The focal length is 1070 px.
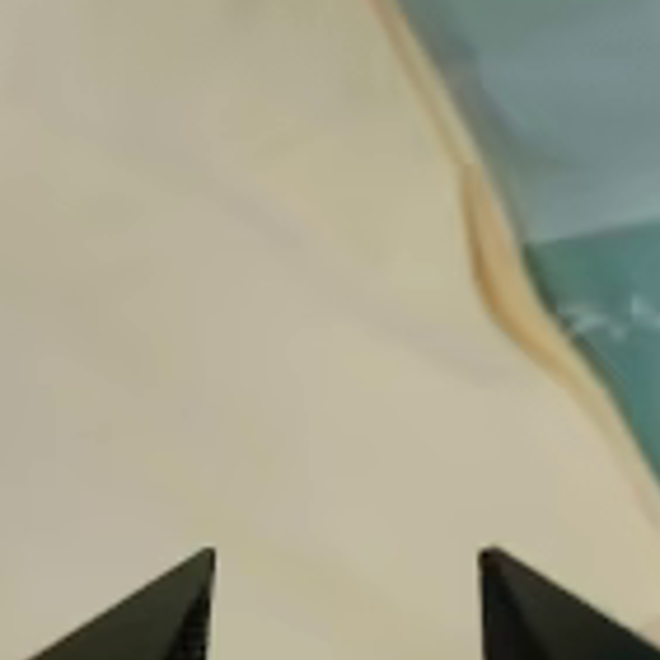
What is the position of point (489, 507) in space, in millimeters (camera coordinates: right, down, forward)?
(39, 44, 262)

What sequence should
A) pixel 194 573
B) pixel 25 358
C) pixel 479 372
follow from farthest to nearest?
pixel 25 358 → pixel 479 372 → pixel 194 573

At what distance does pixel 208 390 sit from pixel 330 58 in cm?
10.7

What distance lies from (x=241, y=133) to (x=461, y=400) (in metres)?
0.08

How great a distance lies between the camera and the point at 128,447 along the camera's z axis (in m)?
0.34

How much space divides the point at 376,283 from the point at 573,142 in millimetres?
62

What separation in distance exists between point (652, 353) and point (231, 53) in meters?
0.12

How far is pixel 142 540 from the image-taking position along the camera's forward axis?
355 millimetres

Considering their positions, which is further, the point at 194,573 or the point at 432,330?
the point at 432,330

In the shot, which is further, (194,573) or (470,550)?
(470,550)

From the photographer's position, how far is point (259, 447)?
0.30m

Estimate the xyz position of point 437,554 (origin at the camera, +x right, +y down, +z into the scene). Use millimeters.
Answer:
(28, 59, 279)

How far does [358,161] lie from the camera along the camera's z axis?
0.25m

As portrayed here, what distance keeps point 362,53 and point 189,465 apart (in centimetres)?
14.4

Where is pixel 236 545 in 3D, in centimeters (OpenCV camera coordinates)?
(-2.9, 6.6, 32.7)

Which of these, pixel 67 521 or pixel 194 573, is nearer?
pixel 194 573

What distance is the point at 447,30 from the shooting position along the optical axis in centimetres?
22.3

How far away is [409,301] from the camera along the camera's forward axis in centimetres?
25.4

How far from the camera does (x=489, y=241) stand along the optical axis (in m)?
0.23

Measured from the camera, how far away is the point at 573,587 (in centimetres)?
25.5

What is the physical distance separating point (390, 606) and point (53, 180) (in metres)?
0.15

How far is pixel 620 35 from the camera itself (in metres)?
0.20

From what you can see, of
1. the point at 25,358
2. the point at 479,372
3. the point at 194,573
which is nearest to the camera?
the point at 194,573
